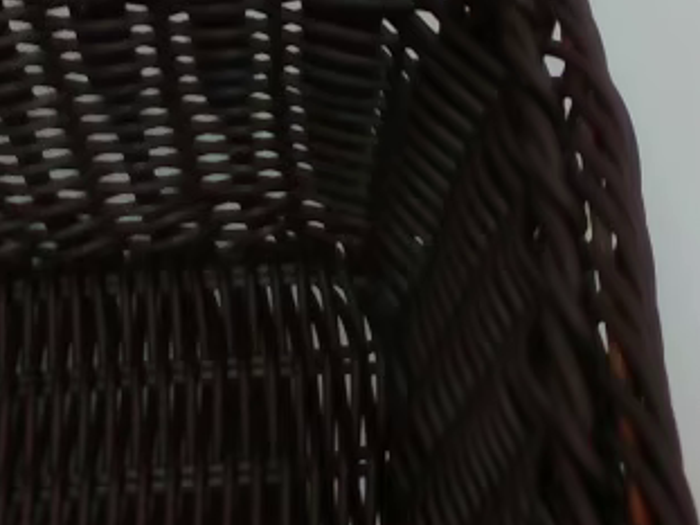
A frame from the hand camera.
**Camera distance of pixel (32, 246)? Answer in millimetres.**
383

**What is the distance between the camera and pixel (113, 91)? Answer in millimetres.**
337

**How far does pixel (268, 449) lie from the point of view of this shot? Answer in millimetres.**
368

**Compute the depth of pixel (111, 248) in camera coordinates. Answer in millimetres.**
388

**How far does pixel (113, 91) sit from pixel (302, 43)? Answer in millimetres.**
49

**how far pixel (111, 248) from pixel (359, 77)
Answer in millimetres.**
96

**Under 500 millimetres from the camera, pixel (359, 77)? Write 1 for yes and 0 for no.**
1

